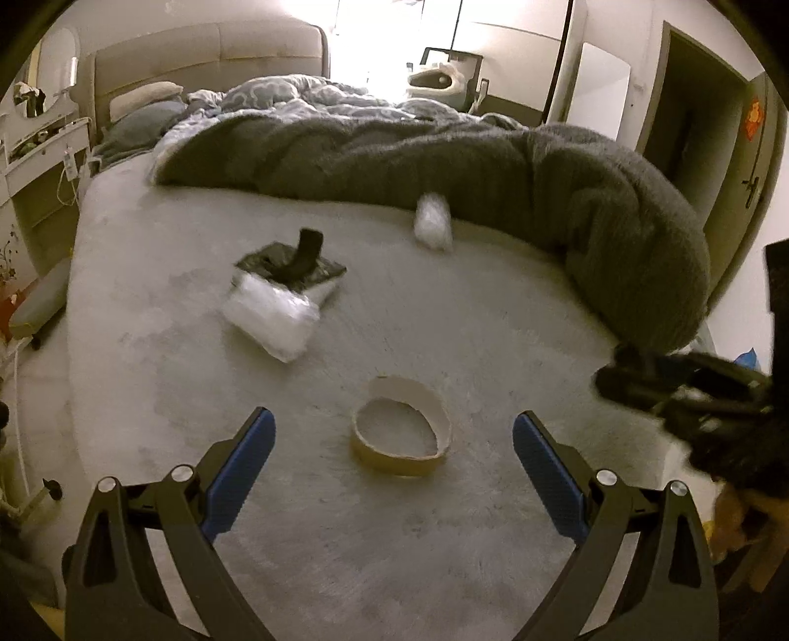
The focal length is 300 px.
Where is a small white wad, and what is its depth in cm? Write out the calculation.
Position in the image: (433, 225)
Edge pixels: (413, 222), (450, 222)
Size in pixels = 450 - 413 = 37 px
Actual size: about 3.6 cm
Depth = focal length * actual size / size in pixels = 300 * 3.6 / 37 = 29.2 cm
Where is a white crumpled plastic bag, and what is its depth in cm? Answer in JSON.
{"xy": [271, 321], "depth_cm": 15.9}
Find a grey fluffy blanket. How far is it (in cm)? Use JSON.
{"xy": [543, 183], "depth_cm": 25.4}
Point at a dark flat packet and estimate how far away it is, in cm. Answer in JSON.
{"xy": [291, 264], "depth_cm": 20.8}
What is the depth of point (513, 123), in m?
0.665
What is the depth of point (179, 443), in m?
0.124
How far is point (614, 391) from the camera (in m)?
0.118
